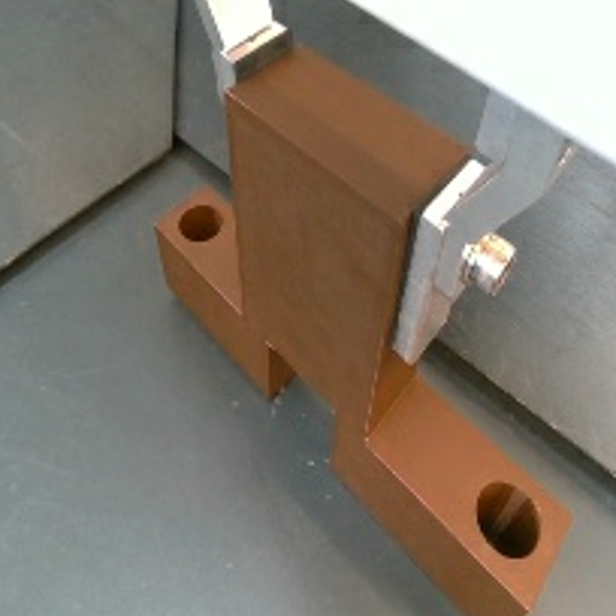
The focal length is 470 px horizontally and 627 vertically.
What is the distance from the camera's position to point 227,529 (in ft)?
0.564

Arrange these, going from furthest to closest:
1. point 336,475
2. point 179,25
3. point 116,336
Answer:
point 179,25 → point 116,336 → point 336,475

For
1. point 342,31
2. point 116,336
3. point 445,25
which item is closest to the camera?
point 445,25

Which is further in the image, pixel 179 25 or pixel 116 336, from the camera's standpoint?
pixel 179 25

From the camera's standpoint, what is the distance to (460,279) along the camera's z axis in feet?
0.381

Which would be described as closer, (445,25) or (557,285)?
(445,25)

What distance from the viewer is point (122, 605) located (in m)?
0.157

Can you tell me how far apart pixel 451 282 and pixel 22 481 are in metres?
0.170

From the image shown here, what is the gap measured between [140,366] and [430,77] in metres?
0.165

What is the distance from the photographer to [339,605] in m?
0.159

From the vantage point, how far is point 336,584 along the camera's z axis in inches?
6.39

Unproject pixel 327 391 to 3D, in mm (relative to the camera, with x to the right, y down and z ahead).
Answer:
(7, 23, 171)

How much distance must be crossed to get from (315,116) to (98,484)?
0.132 m

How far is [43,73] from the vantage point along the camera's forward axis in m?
0.248

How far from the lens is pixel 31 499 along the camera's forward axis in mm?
176

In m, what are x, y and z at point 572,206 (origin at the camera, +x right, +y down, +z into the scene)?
(0.105, -0.030, 0.189)

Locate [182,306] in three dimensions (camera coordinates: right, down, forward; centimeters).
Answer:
(-6.1, 0.0, 23.0)

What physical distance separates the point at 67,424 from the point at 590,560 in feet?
0.681

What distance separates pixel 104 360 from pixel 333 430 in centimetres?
10.8

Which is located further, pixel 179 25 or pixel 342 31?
pixel 179 25

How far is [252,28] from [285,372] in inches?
3.96

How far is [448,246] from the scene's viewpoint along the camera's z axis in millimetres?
114

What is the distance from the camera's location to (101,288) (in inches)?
9.29
